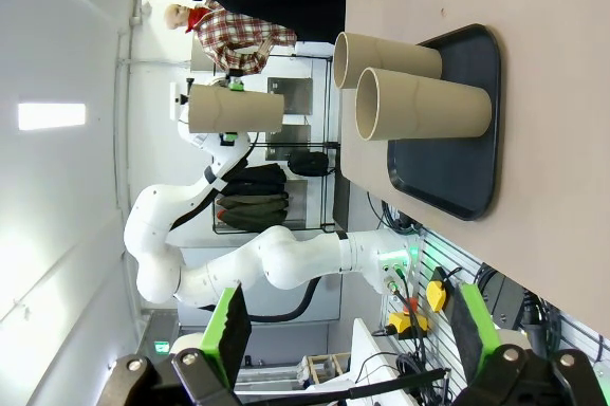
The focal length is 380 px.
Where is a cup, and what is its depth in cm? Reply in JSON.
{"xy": [398, 106], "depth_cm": 40.7}
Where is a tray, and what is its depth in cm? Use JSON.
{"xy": [447, 172], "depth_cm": 56.4}
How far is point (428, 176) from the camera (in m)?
0.627
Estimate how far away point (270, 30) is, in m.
2.152
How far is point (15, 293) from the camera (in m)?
1.698
